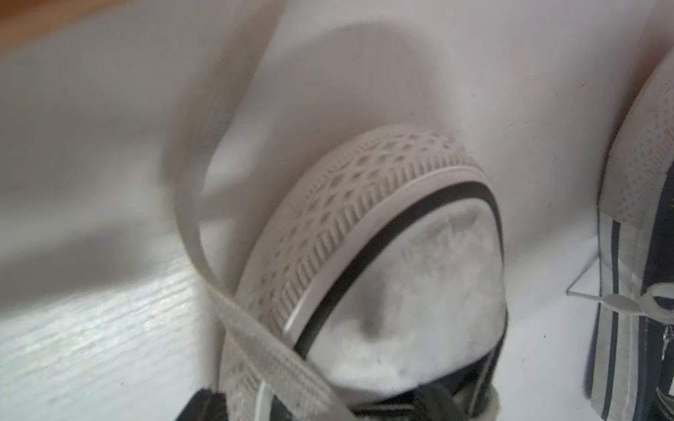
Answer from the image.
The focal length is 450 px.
Question: So how far away from us is pixel (193, 155) in this picture? Measure in cm. Tell me briefly.
Answer: Pixel (193, 155) sits about 10.5 centimetres away.

Question: Tell me how far into the scene pixel (372, 251) sits, measured from the camera. Measure in cm. Tell me briefly.
Answer: Depth: 10.0 centimetres.

Question: From this vantage point, how far off is pixel (168, 174)? Measure in cm. Tell me briefly.
Answer: Roughly 10.4 centimetres.

Question: Depth estimate for pixel (283, 169), please. Measure in cm. Tell me briefly.
Answer: The camera is 12.1 centimetres from pixel (283, 169).

Question: What's the difference between how far pixel (415, 22) is and how far pixel (110, 161) is from the camera? Measure in cm. Tell me briefly.
Answer: 2.9 centimetres farther.

Question: depth of pixel (174, 188)
Measure in cm. Tell me briefly.
Answer: That's 10.6 centimetres.

Question: Not the pixel distance, the real one: how far is pixel (168, 174) from pixel (372, 251)? Measure in cm. Tell me briefly.
Answer: Estimated: 5.0 centimetres.

Question: Distance, pixel (283, 169) to pixel (174, 188)? Measure in cm. Tell me briefly.
Answer: Roughly 2.9 centimetres in a straight line.

